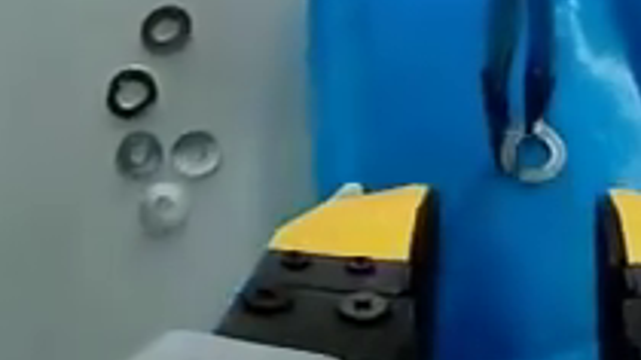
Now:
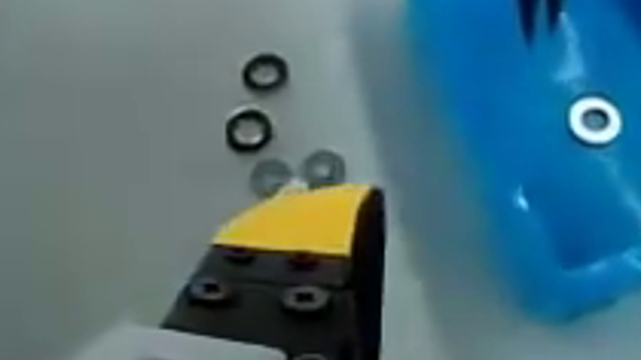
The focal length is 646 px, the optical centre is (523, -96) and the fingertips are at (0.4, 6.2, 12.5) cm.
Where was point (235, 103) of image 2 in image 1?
[126, 61]
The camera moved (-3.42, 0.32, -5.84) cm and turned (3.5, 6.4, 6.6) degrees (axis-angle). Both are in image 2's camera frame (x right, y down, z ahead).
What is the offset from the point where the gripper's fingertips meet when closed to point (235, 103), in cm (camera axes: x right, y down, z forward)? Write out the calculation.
Same point in image 1: (126, 61)
Lens distortion: too large to triangulate
Depth by eye ≈ 22.4 cm
Right of the camera ≈ -11.1 cm
Down from the camera ≈ 7.7 cm
Offset = (right, down, depth) - fingertips = (-11.1, 7.7, 22.4) - (0.4, 6.2, 12.5) = (-11.5, 1.5, 9.9) cm
If I closed now, would that point be between the fingertips? no
